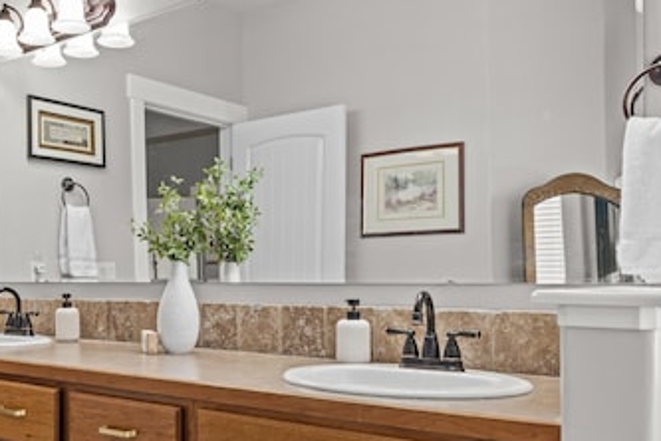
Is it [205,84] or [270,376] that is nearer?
[270,376]

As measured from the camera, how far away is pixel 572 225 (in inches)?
70.7

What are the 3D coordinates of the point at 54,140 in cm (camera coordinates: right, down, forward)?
(-107, -32, 280)

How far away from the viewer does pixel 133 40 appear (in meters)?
2.61

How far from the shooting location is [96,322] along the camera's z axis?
8.67 feet

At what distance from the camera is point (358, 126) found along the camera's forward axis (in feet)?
6.85

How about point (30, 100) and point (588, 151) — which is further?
point (30, 100)

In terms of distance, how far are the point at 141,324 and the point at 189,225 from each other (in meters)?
0.48

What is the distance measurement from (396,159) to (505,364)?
1.91 ft

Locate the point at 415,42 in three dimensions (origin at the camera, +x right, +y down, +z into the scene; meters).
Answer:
(0.21, -0.45, 2.02)

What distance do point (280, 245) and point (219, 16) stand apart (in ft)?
2.51

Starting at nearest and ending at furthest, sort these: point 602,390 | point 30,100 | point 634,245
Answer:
point 602,390 < point 634,245 < point 30,100

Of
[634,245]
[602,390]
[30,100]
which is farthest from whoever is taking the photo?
[30,100]

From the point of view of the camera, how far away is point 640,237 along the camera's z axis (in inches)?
56.6

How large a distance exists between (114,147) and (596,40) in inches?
62.6

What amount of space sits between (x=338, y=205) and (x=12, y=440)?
43.8 inches

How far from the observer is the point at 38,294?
9.21 feet

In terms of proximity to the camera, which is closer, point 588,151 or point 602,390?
point 602,390

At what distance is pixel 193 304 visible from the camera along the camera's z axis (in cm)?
222

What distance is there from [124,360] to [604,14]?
143 centimetres

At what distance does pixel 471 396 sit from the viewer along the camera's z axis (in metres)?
1.36

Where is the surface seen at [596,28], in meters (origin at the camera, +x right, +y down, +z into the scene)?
(0.57, -0.41, 1.79)

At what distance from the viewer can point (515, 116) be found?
187cm
